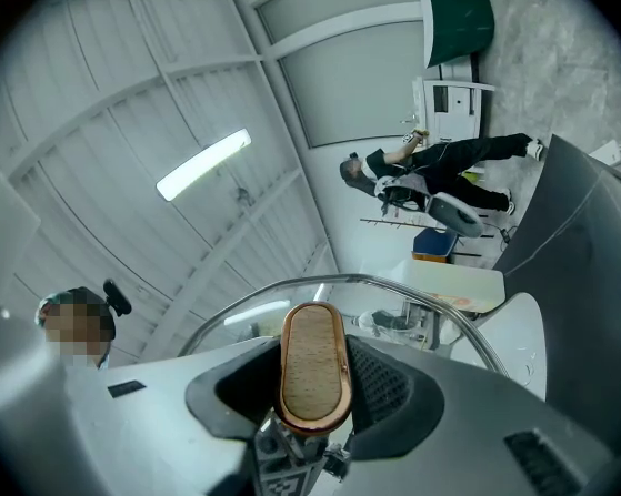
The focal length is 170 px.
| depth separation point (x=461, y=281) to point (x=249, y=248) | 7 feet |
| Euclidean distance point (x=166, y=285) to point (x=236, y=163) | 6 feet |
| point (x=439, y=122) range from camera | 4 feet |
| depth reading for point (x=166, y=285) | 5 feet |
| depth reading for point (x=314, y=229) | 13 feet |
